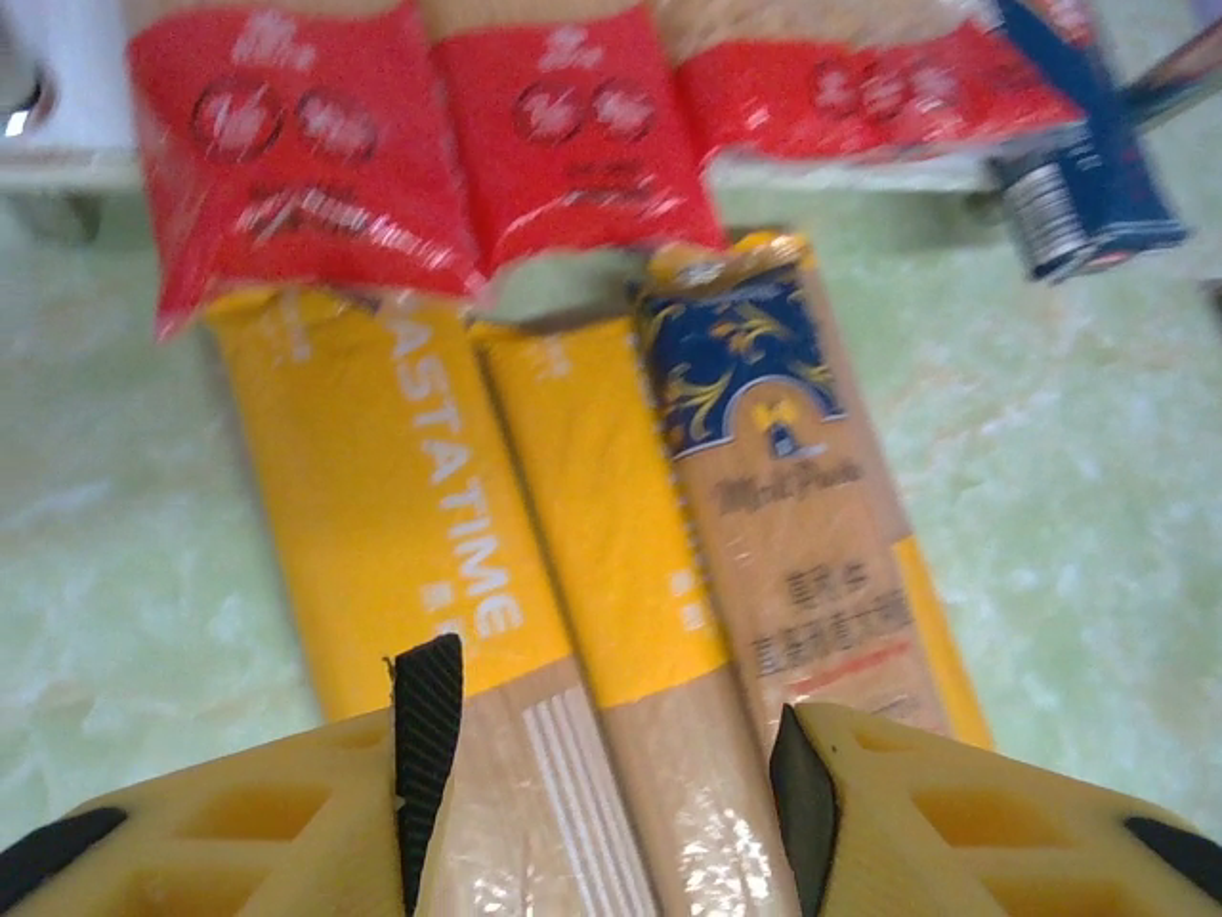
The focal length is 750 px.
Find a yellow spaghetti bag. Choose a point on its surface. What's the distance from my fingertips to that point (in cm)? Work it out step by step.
Where the fingertips would meet: pixel (619, 692), depth ≈ 9.5 cm
Yellow spaghetti bag: pixel (401, 526), depth ≈ 24.3 cm
Forward = object depth - fingertip depth = 24.3 - 9.5 = 14.8 cm
Right of the fingertips ≈ -6.9 cm
Down from the fingertips ≈ -0.8 cm
Distance = √(forward² + right² + down²) = √(14.8² + (-6.9)² + (-0.8)²) = 16.3 cm
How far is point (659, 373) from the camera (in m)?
0.286
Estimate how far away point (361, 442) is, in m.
0.245
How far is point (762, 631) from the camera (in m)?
0.265
